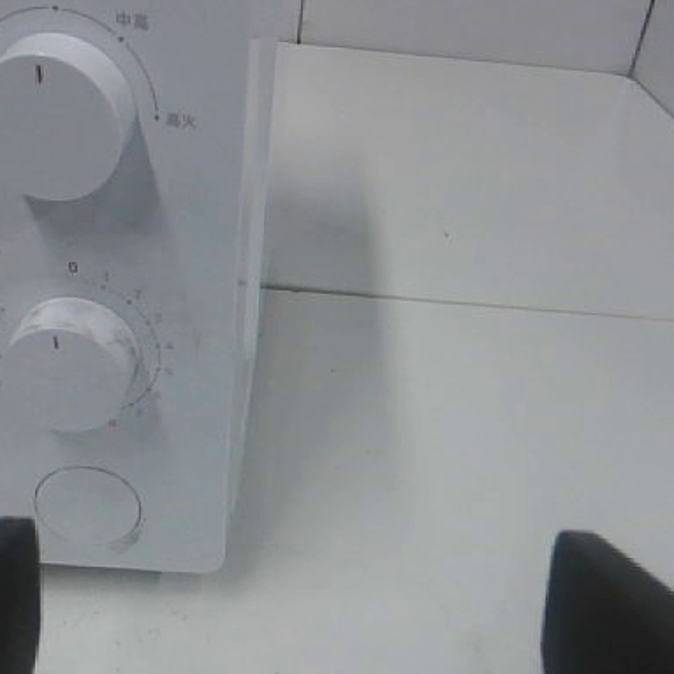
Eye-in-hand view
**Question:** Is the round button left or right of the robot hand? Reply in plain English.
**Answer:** Left for the round button.

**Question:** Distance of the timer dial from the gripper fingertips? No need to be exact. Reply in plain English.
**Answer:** I'd put it at 15 cm.

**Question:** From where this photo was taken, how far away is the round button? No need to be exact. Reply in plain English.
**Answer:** Close to 30 cm.

